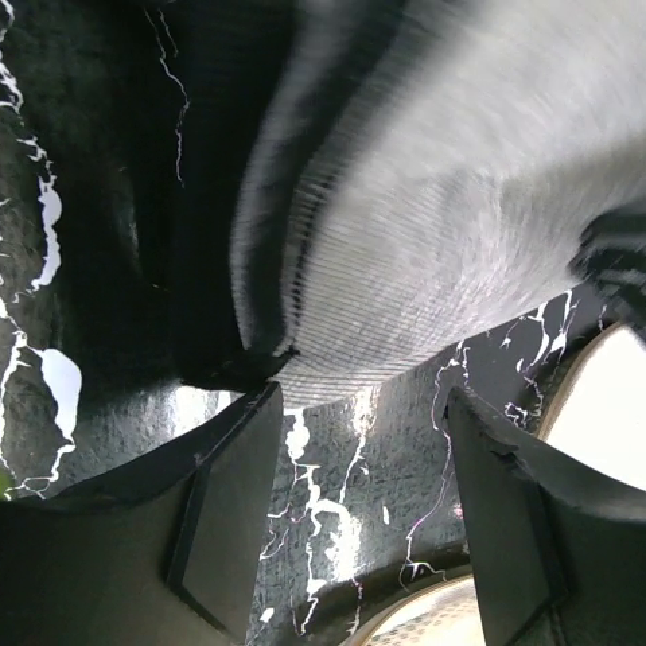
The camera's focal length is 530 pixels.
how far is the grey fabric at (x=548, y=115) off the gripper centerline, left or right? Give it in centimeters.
Compared with the fingertips, the grey fabric at (x=548, y=115) sits off to the side by 4.7cm right.
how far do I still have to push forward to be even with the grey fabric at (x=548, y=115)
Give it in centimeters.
For the fingertips to be even with the grey fabric at (x=548, y=115), the arm must advance 4.6cm.
